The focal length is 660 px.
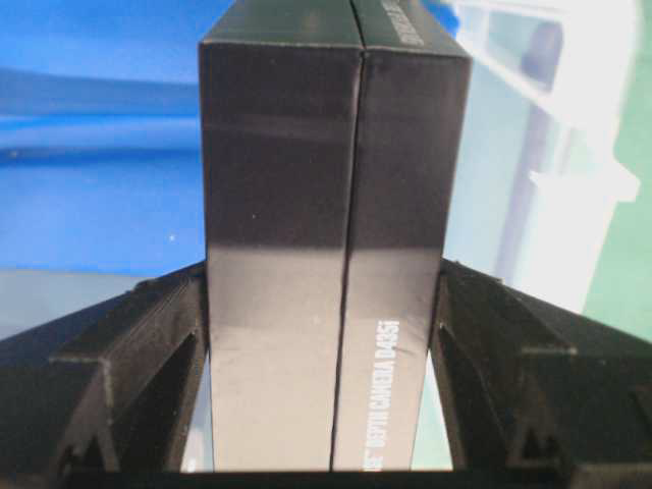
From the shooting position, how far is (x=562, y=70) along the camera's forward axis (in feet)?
0.59

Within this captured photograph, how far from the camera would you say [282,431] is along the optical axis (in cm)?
16.6

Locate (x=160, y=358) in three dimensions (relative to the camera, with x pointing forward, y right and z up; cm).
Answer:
(12.0, -2.9, -1.9)

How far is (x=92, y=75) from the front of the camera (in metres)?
0.30

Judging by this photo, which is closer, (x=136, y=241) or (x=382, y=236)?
(x=382, y=236)

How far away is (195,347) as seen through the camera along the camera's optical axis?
5.57 inches

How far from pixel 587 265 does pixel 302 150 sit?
0.11m

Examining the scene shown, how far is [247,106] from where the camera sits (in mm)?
123

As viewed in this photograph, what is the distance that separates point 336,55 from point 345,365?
0.07 m

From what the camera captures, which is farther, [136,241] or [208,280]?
[136,241]

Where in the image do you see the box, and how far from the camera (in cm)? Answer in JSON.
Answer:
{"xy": [331, 204], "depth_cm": 13.5}

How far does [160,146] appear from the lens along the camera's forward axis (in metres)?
0.32

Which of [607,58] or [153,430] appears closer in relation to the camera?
[153,430]

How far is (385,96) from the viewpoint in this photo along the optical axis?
0.12 m

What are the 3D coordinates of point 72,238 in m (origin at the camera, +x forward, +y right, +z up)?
(0.338, -0.127, 0.008)

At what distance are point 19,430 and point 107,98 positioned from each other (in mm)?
256

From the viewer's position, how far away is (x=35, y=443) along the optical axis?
80mm

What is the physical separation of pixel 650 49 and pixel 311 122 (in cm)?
27.6
